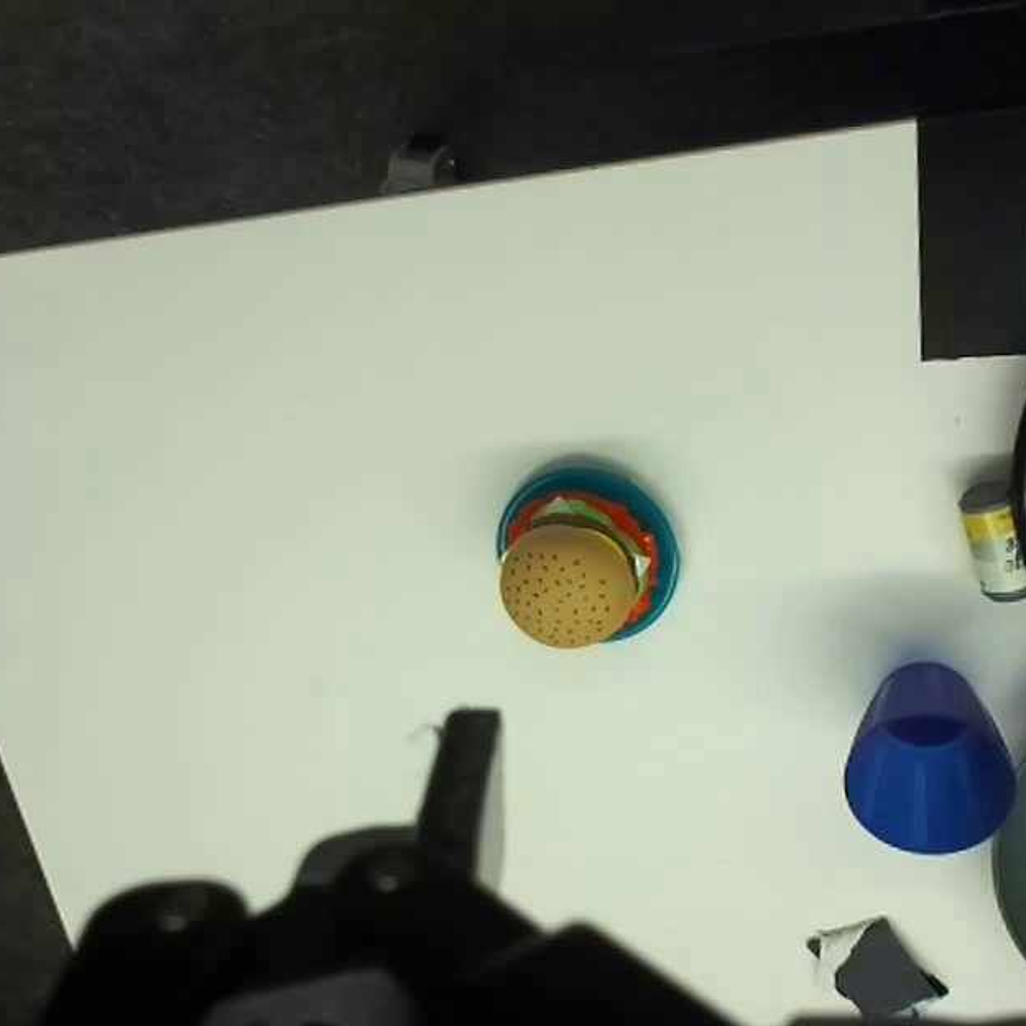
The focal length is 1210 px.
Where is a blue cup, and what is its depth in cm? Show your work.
Pixel: (933, 775)
Opposite edges: (904, 848), (968, 683)
Apparent size = √((968 − 904)² + (848 − 683)²) = 177 px
Real size ≈ 8.8 cm
Distance from the camera = focal length × real size / apparent size = 1210 × 8.8 / 177 = 60.2 cm
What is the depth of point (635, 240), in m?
0.582
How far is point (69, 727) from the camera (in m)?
0.798
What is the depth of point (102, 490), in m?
0.714
